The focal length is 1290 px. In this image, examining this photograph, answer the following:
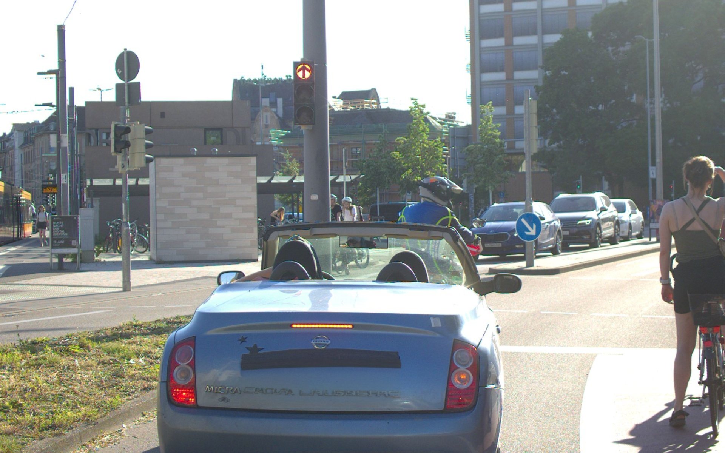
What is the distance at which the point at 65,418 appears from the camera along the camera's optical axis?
8.45 metres

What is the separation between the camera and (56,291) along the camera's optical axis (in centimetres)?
2415

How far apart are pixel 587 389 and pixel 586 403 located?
847 mm

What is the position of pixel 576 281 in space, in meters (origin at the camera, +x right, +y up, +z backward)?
(4.01, -1.10, -23.92)

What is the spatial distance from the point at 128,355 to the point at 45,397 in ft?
7.26

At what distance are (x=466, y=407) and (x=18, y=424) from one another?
363 cm

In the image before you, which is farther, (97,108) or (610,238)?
(97,108)

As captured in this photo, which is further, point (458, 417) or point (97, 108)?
point (97, 108)

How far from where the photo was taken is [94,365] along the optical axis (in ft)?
35.4

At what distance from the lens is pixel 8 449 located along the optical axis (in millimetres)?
7237

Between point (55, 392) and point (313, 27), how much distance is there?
8078 mm

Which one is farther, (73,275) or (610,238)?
(610,238)

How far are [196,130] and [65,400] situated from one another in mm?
63768

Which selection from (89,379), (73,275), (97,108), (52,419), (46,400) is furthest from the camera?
(97,108)

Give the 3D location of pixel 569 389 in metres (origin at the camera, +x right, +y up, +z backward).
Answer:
(1.75, -1.39, -10.83)

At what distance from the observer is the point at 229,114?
72509 mm

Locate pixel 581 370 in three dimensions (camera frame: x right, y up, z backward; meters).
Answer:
(2.03, -1.36, -11.87)

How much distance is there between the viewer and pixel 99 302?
71.7 feet

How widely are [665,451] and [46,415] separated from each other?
13.1ft

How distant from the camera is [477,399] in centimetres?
575

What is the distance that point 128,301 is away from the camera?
862 inches

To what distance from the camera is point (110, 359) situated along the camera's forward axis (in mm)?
11273

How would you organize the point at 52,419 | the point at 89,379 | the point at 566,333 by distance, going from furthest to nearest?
the point at 566,333 → the point at 89,379 → the point at 52,419
